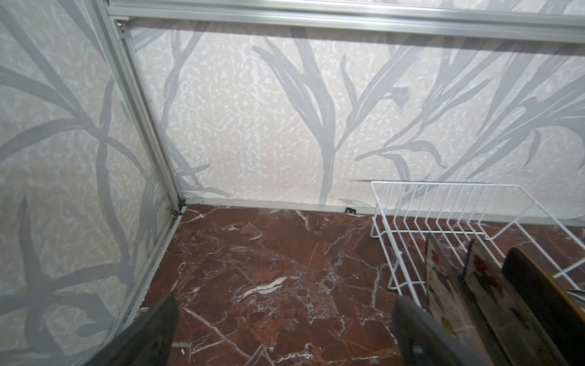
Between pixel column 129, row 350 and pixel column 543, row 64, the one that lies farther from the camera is pixel column 543, row 64.
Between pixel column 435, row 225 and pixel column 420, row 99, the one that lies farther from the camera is pixel column 435, row 225.
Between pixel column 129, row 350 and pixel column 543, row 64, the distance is 25.3 inches.
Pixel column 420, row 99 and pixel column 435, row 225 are 11.6 inches apart.
